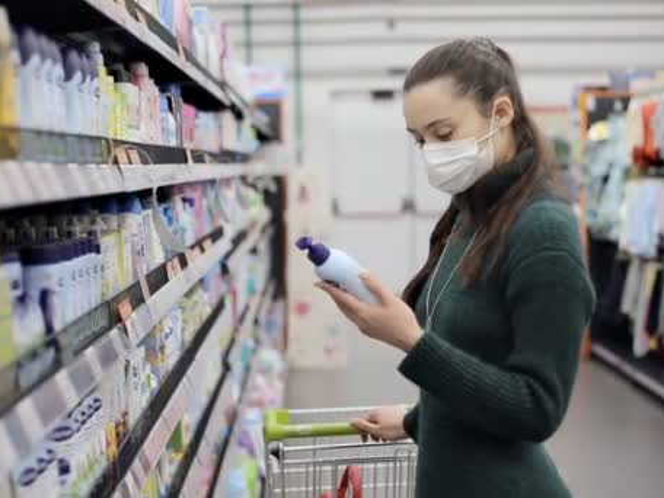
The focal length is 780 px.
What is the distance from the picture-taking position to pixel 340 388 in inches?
233

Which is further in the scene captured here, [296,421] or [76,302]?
[296,421]

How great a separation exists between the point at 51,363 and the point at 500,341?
32.2 inches

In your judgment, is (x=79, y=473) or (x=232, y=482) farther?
(x=232, y=482)

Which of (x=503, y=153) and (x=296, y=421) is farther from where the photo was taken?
(x=296, y=421)

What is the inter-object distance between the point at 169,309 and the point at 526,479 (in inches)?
46.4

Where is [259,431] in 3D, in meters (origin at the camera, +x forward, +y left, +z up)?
(4.23, 0.39, -0.99)

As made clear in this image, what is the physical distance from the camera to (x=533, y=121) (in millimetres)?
1632

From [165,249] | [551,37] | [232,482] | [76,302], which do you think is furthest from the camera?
[551,37]

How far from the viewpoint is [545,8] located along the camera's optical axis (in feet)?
30.5

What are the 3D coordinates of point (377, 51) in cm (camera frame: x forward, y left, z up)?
(948, -56, 240)

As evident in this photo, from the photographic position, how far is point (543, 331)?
136 centimetres

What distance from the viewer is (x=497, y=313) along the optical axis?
1.49 m

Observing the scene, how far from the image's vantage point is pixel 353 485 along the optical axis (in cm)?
194

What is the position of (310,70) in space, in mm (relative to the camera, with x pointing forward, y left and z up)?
(9509, 258, 2180)

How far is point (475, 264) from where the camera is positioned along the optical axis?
59.6 inches

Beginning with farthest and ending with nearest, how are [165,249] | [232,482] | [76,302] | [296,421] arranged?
[296,421] → [232,482] → [165,249] → [76,302]

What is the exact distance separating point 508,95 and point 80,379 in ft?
3.21

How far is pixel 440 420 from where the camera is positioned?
1.65 meters

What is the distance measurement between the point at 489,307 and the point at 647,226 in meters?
4.58

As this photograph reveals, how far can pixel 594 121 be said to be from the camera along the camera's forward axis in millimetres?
6894

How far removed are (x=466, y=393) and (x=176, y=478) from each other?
4.67 feet

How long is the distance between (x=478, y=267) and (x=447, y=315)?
0.44 ft
